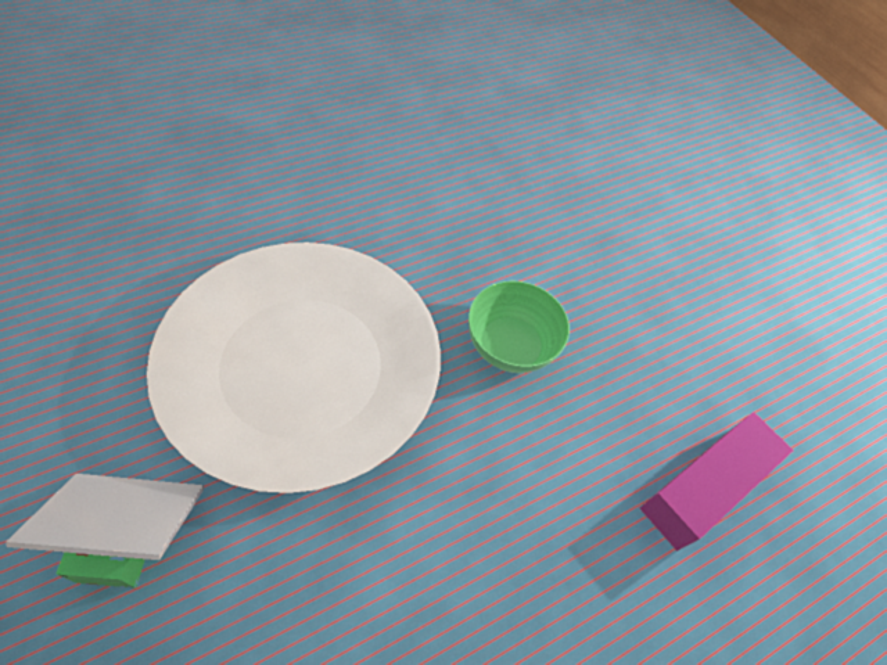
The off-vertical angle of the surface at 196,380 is 67 deg.
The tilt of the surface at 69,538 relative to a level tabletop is 39 deg.
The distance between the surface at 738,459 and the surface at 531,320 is 20.5 cm.
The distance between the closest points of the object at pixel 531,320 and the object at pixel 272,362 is 2.8 cm.
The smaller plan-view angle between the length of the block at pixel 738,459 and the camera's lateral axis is 37 deg.
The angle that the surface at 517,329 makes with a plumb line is 90 deg.
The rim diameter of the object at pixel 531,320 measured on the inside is 8.6 cm.
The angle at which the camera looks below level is 57 deg.
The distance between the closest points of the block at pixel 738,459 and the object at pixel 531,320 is 13.1 cm.
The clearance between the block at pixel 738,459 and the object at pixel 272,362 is 18.4 cm.
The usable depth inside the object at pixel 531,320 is 3.5 cm.
